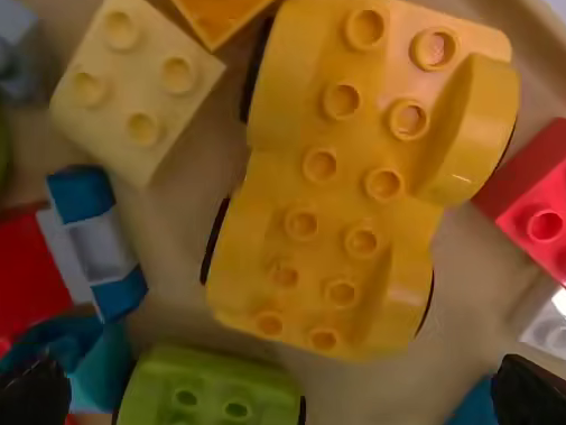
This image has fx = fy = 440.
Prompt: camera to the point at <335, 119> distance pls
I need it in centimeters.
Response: ~10.3 cm

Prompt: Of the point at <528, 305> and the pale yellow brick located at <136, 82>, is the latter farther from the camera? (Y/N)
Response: N

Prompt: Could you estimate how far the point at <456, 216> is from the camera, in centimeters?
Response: ~13.3 cm

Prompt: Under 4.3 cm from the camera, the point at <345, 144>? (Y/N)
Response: N

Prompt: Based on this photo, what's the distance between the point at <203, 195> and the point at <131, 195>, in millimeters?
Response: ~23 mm

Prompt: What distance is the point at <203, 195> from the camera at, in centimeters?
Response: ~13.7 cm

